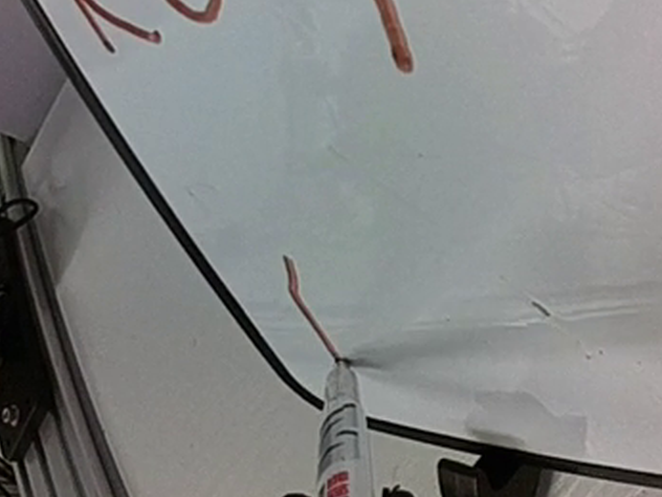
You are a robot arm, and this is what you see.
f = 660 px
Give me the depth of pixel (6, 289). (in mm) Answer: 428
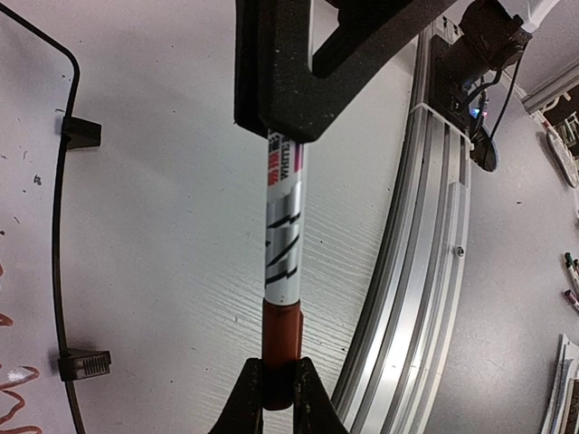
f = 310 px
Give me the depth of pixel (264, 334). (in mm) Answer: 87
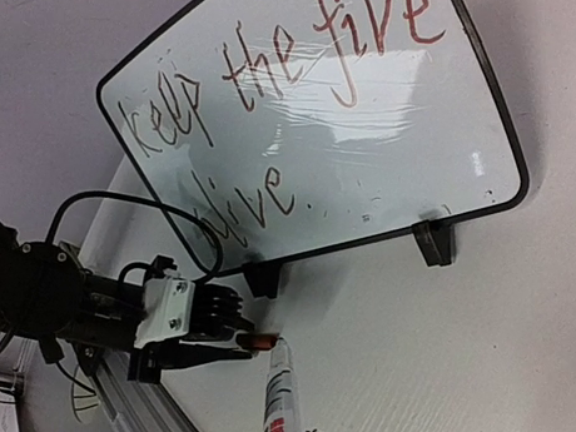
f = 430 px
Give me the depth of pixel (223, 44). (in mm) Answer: 268
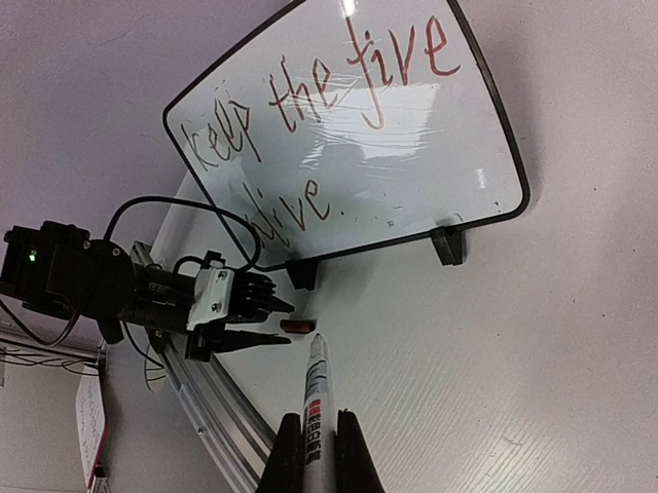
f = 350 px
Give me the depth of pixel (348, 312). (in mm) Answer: 335
